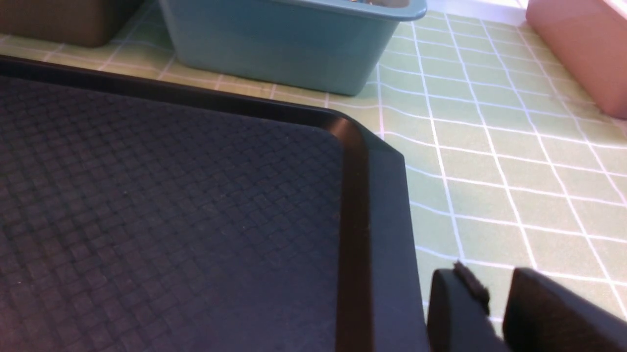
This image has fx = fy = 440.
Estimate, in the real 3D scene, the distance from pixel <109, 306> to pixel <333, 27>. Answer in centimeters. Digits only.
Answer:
25.0
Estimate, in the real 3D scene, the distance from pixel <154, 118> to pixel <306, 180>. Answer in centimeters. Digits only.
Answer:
13.0
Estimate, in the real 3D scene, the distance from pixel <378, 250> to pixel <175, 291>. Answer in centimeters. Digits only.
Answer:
11.2
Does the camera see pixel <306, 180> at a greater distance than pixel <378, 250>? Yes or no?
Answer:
yes
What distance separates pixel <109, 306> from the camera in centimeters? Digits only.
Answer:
22.8
